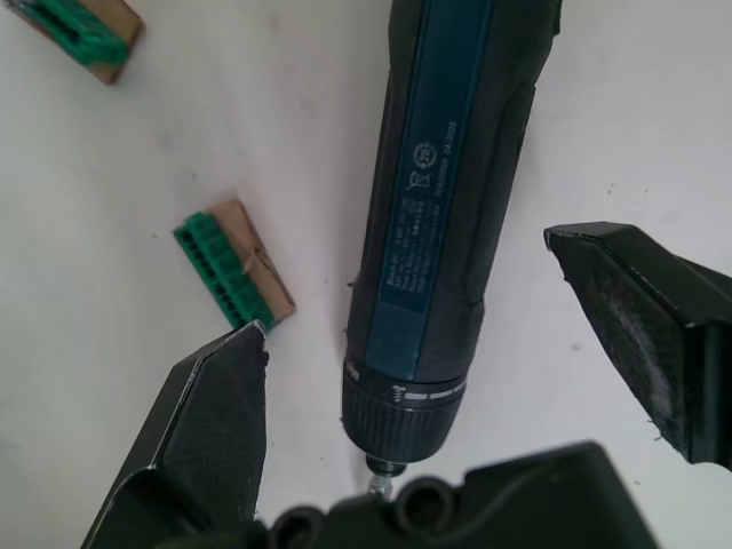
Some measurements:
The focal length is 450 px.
From the lens, pixel (515, 118) is about 9.7 cm away.
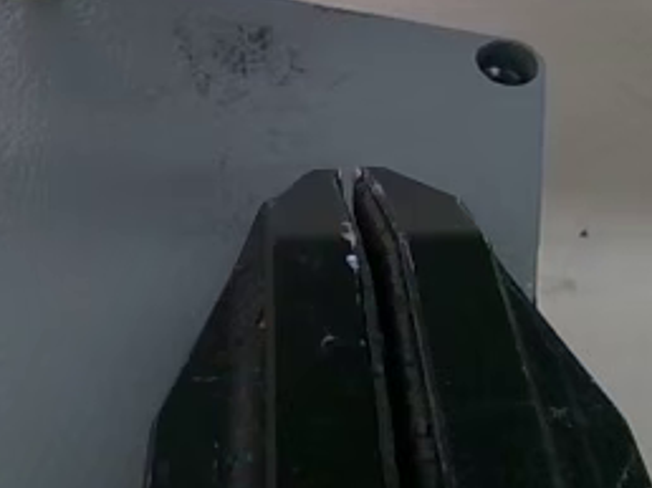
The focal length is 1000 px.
From the lens, pixel (216, 112) is about 11.5 cm away.
